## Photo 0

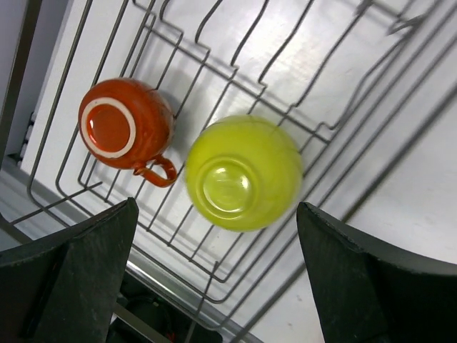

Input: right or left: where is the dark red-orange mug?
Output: left
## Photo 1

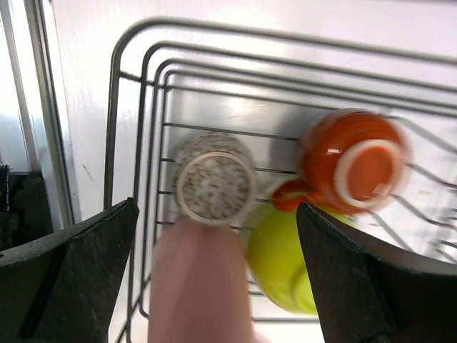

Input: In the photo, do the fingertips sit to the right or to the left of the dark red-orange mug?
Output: left
